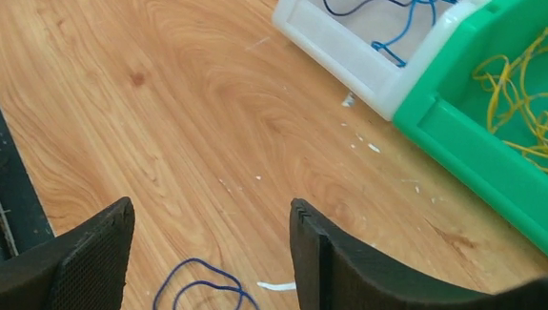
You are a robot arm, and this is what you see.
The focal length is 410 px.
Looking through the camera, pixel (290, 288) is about 0.241 m away.
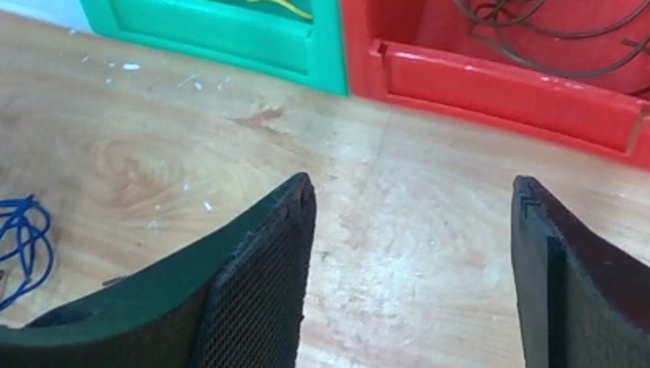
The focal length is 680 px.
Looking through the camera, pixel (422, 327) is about 0.272 m away.
